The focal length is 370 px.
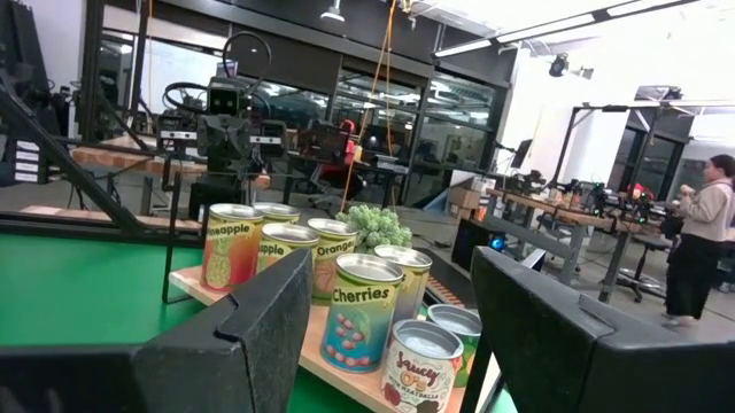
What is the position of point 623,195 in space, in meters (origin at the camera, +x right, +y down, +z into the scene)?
(2.181, -0.082, 3.143)

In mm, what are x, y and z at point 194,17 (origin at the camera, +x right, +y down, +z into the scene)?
(-2030, -2242, 4449)

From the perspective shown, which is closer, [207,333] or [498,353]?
[207,333]

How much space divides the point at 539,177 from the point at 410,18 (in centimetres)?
272.6

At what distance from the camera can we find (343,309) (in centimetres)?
33.7

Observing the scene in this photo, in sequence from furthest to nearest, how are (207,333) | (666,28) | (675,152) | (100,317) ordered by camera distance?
(675,152)
(666,28)
(100,317)
(207,333)

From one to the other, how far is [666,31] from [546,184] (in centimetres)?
201.5

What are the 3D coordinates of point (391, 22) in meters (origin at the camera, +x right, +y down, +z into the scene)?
(0.342, -2.379, 4.864)

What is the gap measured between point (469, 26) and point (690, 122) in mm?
2903

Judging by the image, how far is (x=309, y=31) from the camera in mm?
4772

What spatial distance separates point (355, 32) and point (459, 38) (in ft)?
4.738

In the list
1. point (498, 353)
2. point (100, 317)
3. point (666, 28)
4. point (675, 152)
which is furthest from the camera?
point (675, 152)

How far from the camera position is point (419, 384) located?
11.83 inches

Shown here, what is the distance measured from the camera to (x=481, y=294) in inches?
3.88

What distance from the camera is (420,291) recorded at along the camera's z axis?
0.401 m

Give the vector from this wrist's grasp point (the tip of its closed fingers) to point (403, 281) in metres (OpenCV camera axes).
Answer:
(0.030, 0.060, 0.279)

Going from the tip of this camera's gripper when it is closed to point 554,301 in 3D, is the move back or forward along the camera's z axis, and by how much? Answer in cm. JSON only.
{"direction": "back", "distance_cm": 3.7}

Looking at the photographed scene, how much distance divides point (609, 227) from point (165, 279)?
333.6cm

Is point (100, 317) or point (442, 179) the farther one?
point (442, 179)

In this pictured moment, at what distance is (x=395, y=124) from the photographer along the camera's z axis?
5.224m

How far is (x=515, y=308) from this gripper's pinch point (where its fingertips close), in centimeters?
3.5

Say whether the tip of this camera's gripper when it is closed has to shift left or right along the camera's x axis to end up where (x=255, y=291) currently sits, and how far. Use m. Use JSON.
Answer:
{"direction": "left", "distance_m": 0.033}

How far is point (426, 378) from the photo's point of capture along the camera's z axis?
29.9 centimetres

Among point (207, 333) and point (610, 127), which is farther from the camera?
point (610, 127)

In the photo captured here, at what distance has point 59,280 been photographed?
0.485m

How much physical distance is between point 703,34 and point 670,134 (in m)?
1.224

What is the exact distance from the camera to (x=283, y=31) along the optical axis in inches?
185.35
